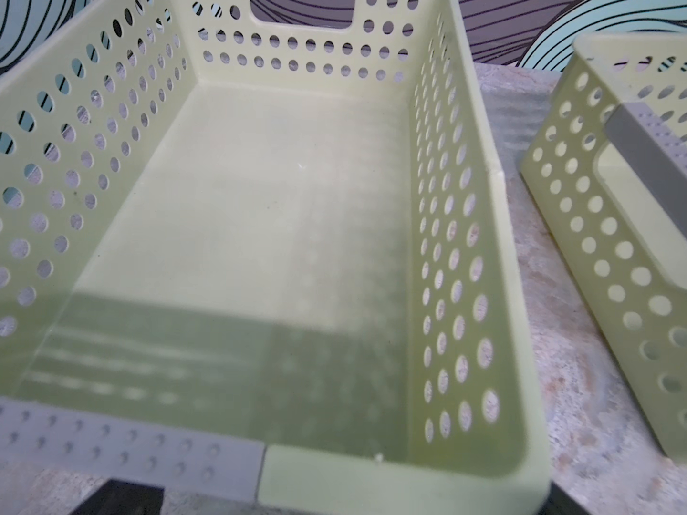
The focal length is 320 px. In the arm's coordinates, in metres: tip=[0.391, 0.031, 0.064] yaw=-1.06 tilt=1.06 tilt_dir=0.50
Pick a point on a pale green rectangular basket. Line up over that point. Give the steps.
Pale green rectangular basket: at (245, 204)
Spot straight below the gripper: (326, 455)
Error right in the picture ≈ -0.053 m
Error up in the picture ≈ 0.145 m
Picture right, in the arm's axes = (cos(yaw), sin(yaw)) = (cos(-1.06), sin(-1.06)) = (0.489, -0.872)
Picture up, in the arm's axes = (-sin(yaw), cos(yaw)) = (0.872, 0.489)
Move = error right · picture right + error up · picture up = -0.053 · (0.489, -0.872) + 0.145 · (0.872, 0.489) = (0.101, 0.117) m
Goal = tip + move = (0.391, 0.031) + (0.101, 0.117) = (0.492, 0.148) m
Length of the move = √(0.101² + 0.117²) = 0.155 m
Lined up before moving (within 0.02 m)? 0.155 ≥ 0.02, so no
